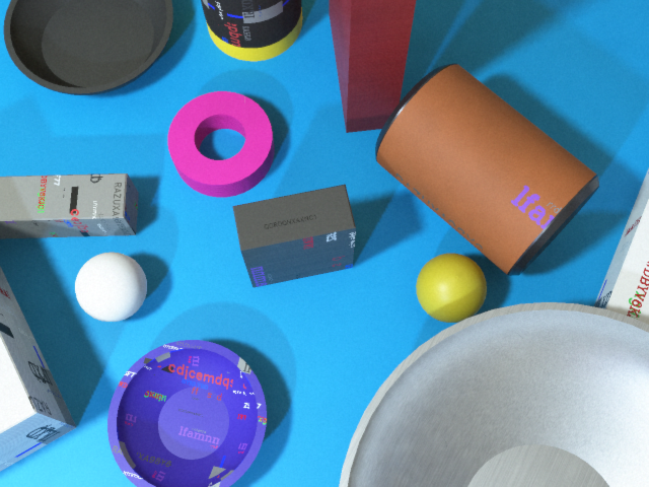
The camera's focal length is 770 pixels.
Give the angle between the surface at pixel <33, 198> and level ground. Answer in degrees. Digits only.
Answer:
0
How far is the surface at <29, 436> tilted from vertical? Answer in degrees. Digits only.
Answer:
0
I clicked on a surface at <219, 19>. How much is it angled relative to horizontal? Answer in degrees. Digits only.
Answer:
90
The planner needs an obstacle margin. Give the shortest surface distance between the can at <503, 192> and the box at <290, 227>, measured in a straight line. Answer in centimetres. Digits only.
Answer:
4
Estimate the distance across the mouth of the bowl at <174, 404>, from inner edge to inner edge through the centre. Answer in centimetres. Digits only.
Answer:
8
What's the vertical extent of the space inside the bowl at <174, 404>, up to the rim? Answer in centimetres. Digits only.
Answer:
2
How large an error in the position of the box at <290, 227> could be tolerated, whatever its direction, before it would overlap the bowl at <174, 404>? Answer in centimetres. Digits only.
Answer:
4
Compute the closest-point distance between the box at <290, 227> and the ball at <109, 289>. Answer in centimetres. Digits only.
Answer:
6
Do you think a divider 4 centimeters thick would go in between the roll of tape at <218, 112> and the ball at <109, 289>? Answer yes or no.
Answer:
Yes
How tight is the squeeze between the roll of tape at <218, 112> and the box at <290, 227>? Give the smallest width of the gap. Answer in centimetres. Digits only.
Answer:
4
